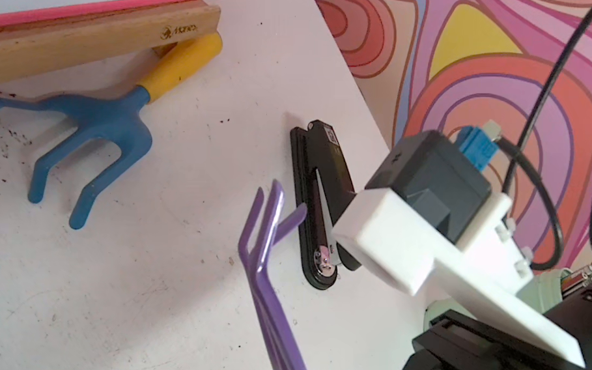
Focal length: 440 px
<question>What's the camera depth reading for the point at [468, 23]? Round it. Write numbers in words.</question>
<answer>fifty-five centimetres</answer>
<question>Looking at this photo, what's the depth of the point at [15, 262]? Round it. Write numbers in words.</question>
<answer>twenty-five centimetres</answer>
<question>Which has the larger distance to the camera, the point at [469, 109] or the point at [123, 157]?</question>
<answer>the point at [469, 109]</answer>
<question>Which object has the greater depth, the point at [294, 51] or the point at [154, 166]?</question>
<answer>the point at [294, 51]</answer>
<question>What's the depth to the point at [311, 82]? Round it. Write numbers in words.</question>
<answer>fifty-two centimetres</answer>
<question>What's the length of the vector from the point at [15, 262] to the point at [469, 109]? Round it. Write numbers in words.</question>
<answer>fifty-three centimetres</answer>
<question>If you measured straight from the point at [154, 166] to the point at [123, 157] with a ruler, what would you get? Round it. Write numbers in words.</question>
<answer>five centimetres</answer>
<question>Find the real distance, not the image one, between the point at [468, 23] and the point at [311, 82]. Round it. Write numbers in words.</question>
<answer>twenty-one centimetres</answer>
